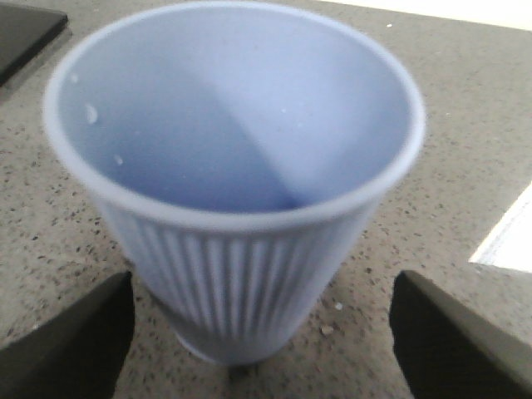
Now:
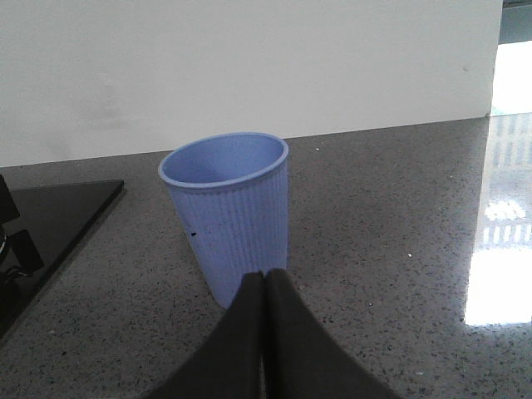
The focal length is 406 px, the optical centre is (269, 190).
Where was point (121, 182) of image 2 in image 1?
[63, 17]
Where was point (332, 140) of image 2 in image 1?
[404, 26]
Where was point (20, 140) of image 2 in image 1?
out of view
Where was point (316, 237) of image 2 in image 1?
hidden
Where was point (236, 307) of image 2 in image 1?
on the gripper
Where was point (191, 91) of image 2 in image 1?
out of view
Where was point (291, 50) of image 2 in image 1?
out of view
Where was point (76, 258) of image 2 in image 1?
out of view
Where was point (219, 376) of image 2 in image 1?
on the gripper
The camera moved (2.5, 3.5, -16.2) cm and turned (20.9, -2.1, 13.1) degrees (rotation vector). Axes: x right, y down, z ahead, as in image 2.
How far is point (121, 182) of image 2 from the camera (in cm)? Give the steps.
Match in image 1: (63, 17)
Lens distortion: small
Corrected for the turn = (63, 17) rotated by (-20.9, 2.1, -13.1) degrees = (78, 219)
Disparity in x = 78 − 121 = -43 px
Pixels from centre = 78 − 269 = -191 px
Depth = (focal length × move right − pixels from centre × move ahead) ÷ disparity = (406 × 2.5 − (-191) × (-16.2)) ÷ (-43) = (1015 − 3094.2) ÷ (-43) = -2079.2 ÷ (-43) = 48.4 cm
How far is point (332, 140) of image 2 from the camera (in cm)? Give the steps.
Match in image 1: (404, 26)
Lens distortion: small
Corrected for the turn = (404, 26) rotated by (-20.9, 2.1, -13.1) degrees = (387, 155)
Disparity in x = 387 − 332 = 55 px
Pixels from centre = 387 − 269 = 118 px
Depth = (focal length × move right − pixels from centre × move ahead) ÷ disparity = (406 × 2.5 − 118 × (-16.2)) ÷ 55 = (1015 − (-1911.6)) ÷ 55 = 2926.6 ÷ 55 = 53.2 cm
